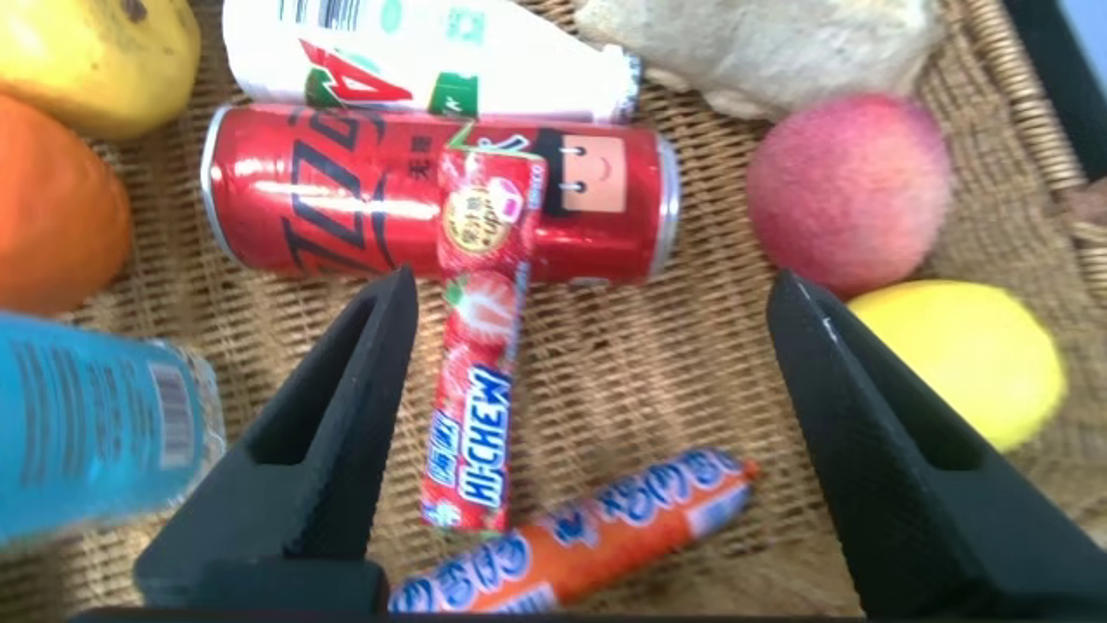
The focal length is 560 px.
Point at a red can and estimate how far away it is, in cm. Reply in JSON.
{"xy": [320, 179], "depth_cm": 17.3}
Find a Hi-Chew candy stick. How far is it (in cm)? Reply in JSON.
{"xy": [659, 509], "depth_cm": 18.9}
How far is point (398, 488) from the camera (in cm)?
21.4
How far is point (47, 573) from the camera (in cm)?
19.3
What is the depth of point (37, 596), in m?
0.19
